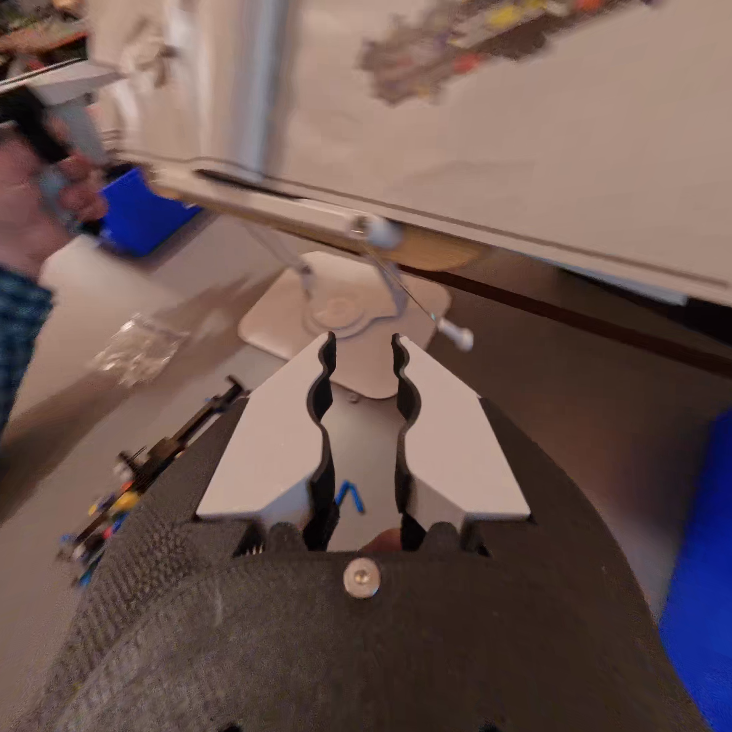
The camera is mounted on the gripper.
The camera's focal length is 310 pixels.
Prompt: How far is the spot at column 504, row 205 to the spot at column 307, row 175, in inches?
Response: 4.7 in

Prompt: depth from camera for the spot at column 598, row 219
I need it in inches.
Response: 5.3 in

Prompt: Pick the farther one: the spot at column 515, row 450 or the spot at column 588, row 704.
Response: The spot at column 515, row 450

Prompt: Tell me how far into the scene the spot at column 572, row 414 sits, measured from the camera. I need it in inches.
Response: 10.8 in

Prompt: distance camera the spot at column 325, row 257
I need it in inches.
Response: 16.8 in

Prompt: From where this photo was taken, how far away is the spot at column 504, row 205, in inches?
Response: 5.8 in

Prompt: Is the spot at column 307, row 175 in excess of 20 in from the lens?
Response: No

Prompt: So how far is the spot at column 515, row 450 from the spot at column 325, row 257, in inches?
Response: 15.8 in

